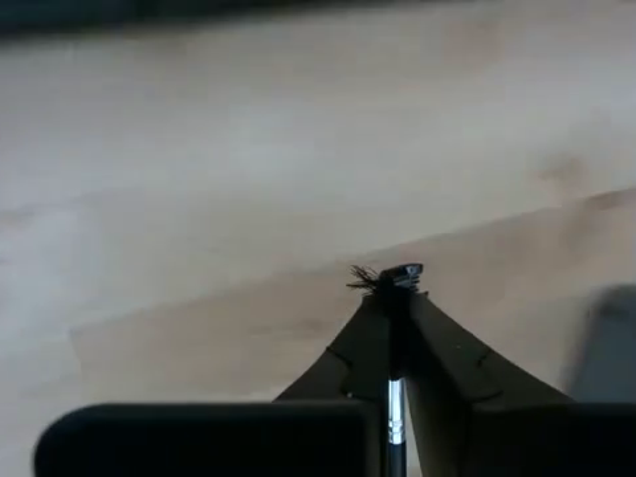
The surface at 207,347 lies at a distance from the surface at 608,52 of about 212 millimetres.
In this photo, of the surface at 187,428 and the surface at 559,196, the more distant one is the surface at 559,196.
The image puts the surface at 608,52 at a depth of 180 millimetres.
Going straight from the surface at 559,196 to the surface at 268,337 covers 141 millimetres.
Seen from the camera, the surface at 268,337 lies at a depth of 167 millimetres.
distance from the surface at 159,247 to the surface at 187,428 is roughly 129 millimetres
